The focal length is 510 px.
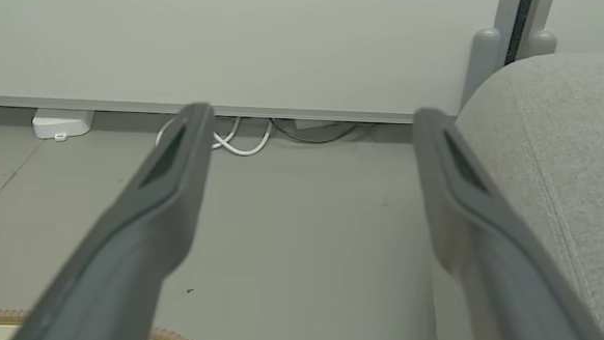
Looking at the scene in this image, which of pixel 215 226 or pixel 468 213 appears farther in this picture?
pixel 215 226

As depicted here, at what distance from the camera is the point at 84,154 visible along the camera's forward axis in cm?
88.2

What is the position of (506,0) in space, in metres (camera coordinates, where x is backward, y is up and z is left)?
(-0.685, 0.240, -0.290)

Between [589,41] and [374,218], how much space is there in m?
0.414

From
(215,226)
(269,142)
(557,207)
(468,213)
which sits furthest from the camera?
(269,142)

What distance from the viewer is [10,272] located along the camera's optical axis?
708 millimetres

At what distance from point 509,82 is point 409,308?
13.01 inches

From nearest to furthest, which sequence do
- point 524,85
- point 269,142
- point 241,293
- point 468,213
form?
1. point 468,213
2. point 524,85
3. point 241,293
4. point 269,142

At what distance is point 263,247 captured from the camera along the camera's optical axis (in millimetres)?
736

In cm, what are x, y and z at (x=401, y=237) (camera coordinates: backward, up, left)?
(-74.3, -9.5, -14.1)

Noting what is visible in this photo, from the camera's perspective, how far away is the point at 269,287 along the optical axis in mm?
687

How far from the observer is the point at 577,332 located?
63 mm

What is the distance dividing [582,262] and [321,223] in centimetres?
49.5

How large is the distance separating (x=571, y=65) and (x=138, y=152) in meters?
0.698

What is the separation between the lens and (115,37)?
0.781m

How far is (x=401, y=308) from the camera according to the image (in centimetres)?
66.0

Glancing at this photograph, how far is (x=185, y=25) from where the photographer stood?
754 mm

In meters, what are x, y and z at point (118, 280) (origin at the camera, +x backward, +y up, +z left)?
(-0.073, -0.015, 0.025)

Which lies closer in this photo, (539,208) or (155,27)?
(539,208)

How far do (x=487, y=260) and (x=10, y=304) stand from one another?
2.405ft

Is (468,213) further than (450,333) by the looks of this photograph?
No

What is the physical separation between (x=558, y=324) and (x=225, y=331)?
0.615 m

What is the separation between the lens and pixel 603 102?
379 millimetres
